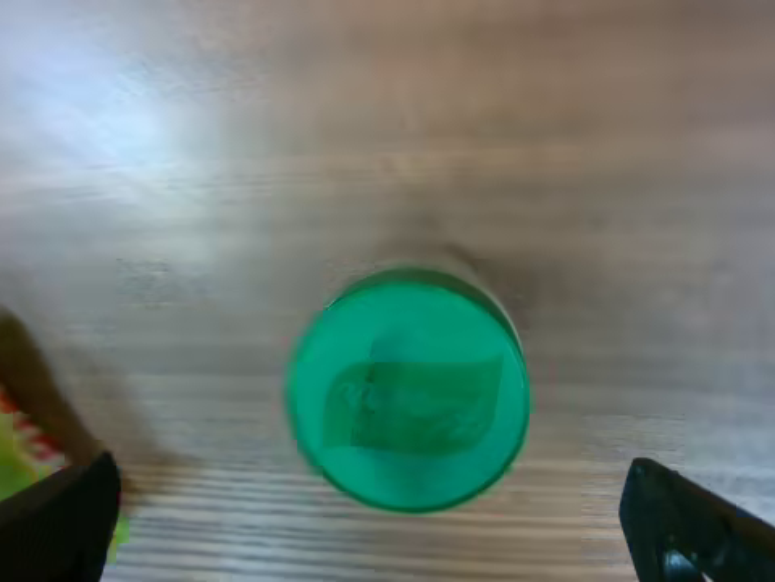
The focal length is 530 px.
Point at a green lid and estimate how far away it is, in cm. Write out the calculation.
Pixel: (409, 380)
Opposite edges: (327, 307), (497, 477)
Span in pixels = sqrt((497 - 327)^2 + (477 - 307)^2) = 240 px
Physical span: about 6.3 cm
Distance = focal length * physical span / span in pixels = 530 * 6.3 / 240 = 13.9 cm
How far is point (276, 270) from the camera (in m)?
0.225
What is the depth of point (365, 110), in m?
0.207
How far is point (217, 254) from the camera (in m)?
0.228
